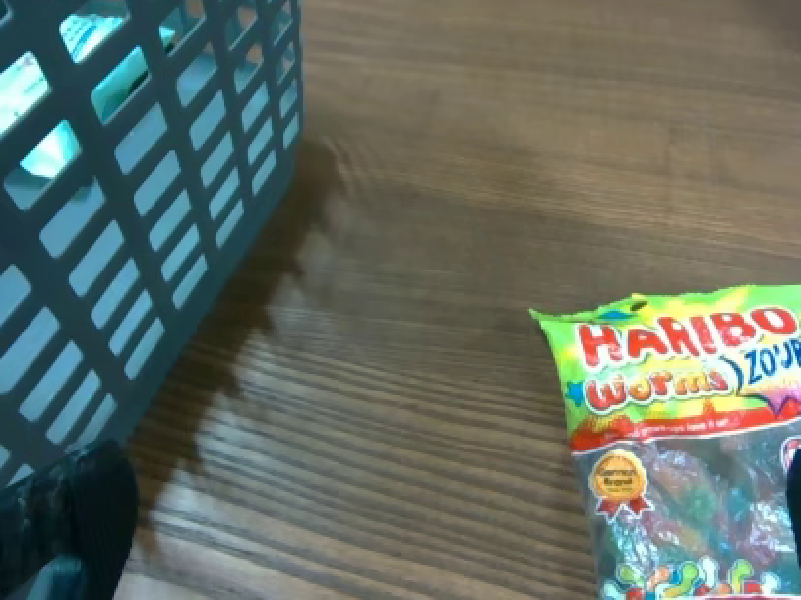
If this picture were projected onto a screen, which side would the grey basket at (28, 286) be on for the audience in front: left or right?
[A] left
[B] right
[A] left
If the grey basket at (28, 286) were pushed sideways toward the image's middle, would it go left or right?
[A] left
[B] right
[B] right
